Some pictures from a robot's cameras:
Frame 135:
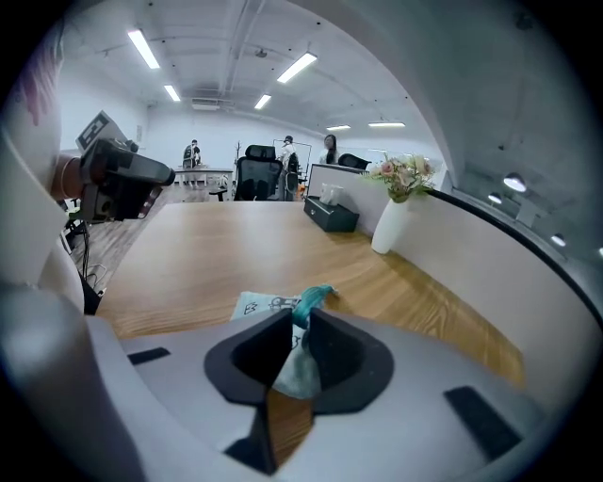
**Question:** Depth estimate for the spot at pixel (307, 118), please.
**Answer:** 462.6 centimeters

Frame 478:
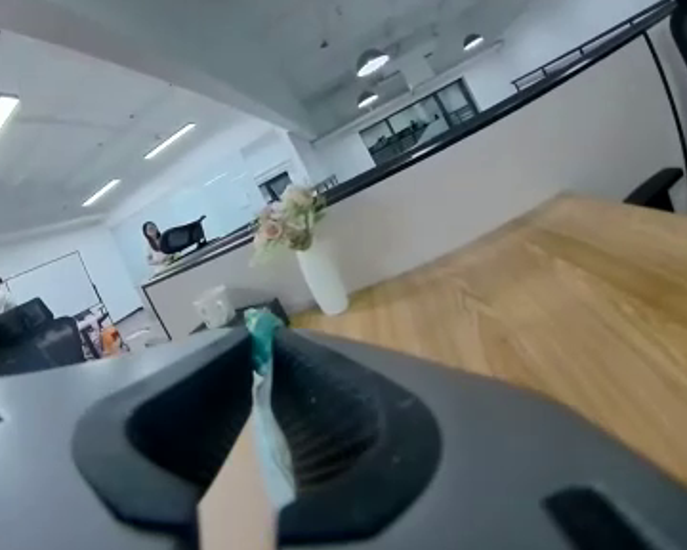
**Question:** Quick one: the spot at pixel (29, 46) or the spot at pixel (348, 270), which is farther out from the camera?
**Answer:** the spot at pixel (29, 46)

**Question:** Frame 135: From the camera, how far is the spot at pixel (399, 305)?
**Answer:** 24.7 centimeters

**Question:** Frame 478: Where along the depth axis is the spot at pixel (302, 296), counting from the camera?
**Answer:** 79.5 centimeters

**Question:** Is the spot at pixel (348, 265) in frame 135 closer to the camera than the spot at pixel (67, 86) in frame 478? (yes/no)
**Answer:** yes

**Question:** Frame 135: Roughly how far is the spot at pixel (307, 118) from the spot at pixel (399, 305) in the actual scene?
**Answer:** 655.5 centimeters

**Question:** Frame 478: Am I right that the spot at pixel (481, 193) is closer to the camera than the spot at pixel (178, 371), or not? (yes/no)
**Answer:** no

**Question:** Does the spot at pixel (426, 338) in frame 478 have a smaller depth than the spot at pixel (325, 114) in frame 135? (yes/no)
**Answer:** yes

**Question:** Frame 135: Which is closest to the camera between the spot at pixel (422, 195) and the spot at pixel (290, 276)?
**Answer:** the spot at pixel (290, 276)

